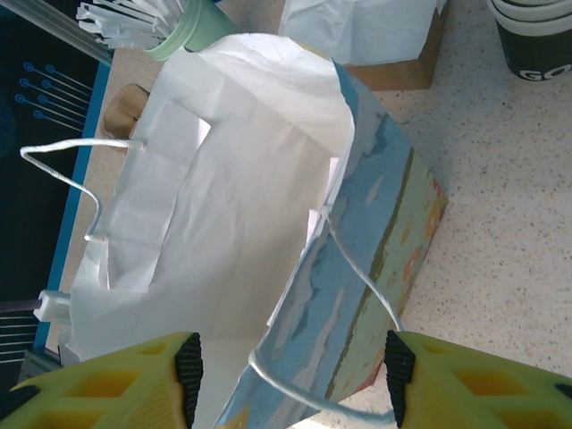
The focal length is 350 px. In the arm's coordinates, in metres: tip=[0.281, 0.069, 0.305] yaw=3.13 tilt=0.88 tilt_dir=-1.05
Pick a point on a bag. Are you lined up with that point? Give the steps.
Bag: at (264, 160)
Going straight down, the gripper lands at: (451, 322)
Offset right in the picture ≈ -0.116 m
Offset up in the picture ≈ 0.141 m
Picture right, in the arm's axes = (cos(yaw), sin(yaw)) = (cos(3.13), sin(3.13)) = (-1.000, 0.012)
Picture up, in the arm's axes = (-sin(yaw), cos(yaw)) = (-0.012, -1.000)
Move = offset right × picture right + offset up × picture up = -0.116 × (-1.000, 0.012) + 0.141 × (-0.012, -1.000) = (0.114, -0.142) m
Goal = tip + move = (0.281, 0.069) + (0.114, -0.142) = (0.395, -0.073) m
Distance to move = √(0.114² + (-0.142)²) = 0.182 m
Lined up (within 0.02 m)? 0.182 ≥ 0.02, so no
